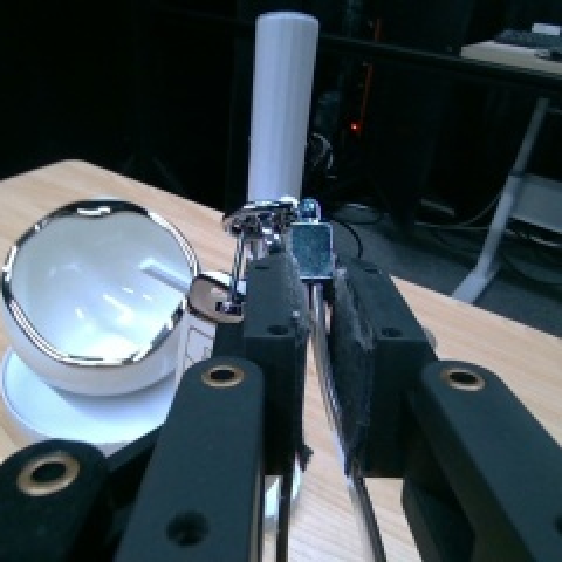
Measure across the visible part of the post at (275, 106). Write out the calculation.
Actual size ≈ 2.1 cm
Opposite edges: (250, 105), (309, 108)
Apparent size = √((309 - 250)² + (108 - 105)²) = 59 px
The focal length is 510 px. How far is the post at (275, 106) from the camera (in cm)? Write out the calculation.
Depth = focal length · actual size / apparent size = 510 · 2.1 / 59 = 18.2 cm
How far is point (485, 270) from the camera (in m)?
1.674
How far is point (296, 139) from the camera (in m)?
0.185
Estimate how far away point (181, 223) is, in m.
0.599
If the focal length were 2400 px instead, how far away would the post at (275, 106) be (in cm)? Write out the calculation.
Depth = focal length · actual size / apparent size = 2400 · 2.1 / 59 = 85.4 cm
